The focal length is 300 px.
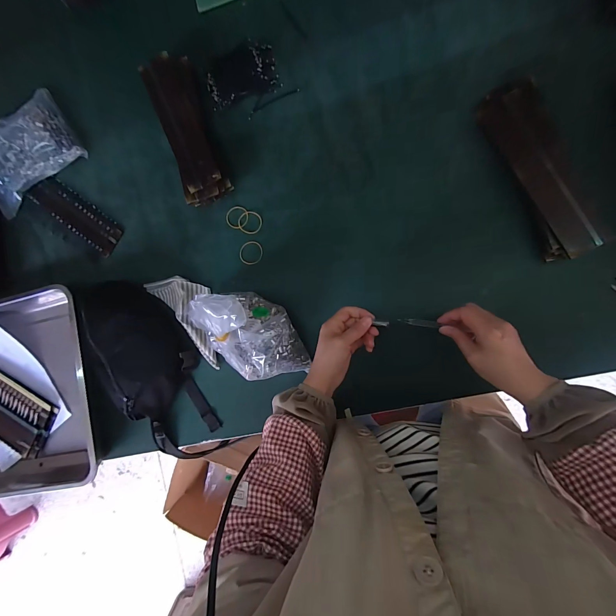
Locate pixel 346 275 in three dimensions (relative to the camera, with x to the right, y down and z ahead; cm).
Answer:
(6.9, -5.8, 53.9)

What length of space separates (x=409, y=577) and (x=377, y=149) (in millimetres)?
571

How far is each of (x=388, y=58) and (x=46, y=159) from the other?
2.329 ft

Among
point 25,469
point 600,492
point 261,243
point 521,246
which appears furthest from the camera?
point 25,469

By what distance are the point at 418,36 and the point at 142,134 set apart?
0.545m

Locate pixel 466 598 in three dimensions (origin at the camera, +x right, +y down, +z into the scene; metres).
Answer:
(0.095, 0.174, 0.183)

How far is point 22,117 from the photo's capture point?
0.639m

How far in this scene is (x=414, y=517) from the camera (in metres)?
0.240

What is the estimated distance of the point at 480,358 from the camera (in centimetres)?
37.2

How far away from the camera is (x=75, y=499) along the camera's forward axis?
1435 millimetres

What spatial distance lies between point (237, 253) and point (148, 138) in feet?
0.988

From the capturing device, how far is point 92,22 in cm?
61.6

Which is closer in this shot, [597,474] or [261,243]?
[597,474]

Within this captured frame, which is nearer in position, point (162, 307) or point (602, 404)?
point (602, 404)

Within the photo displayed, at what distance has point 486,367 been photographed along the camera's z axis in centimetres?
37.0

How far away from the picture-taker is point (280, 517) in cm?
33.6

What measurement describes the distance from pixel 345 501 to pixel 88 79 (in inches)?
34.15

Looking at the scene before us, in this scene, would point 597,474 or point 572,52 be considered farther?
point 572,52

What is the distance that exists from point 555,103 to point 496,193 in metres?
0.210

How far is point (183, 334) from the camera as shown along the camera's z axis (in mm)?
582

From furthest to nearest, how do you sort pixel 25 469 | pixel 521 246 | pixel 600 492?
pixel 25 469, pixel 521 246, pixel 600 492

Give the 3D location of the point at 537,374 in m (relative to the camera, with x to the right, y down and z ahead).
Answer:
(0.271, 0.078, 0.358)

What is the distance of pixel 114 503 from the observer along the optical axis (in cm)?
143.5
